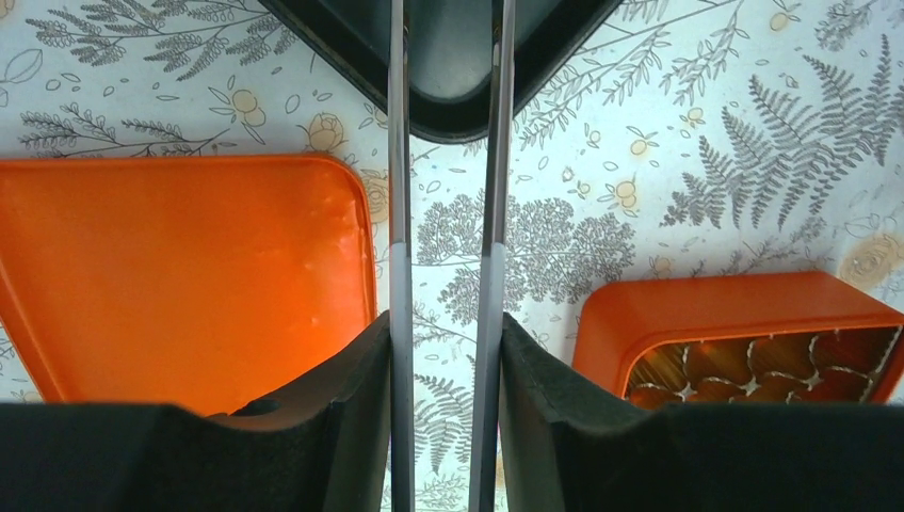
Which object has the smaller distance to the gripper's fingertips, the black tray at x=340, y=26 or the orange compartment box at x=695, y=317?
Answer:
The black tray.
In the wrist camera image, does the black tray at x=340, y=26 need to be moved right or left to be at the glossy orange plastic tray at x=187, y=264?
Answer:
Left.
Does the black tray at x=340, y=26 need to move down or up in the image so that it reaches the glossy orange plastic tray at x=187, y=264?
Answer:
Down.
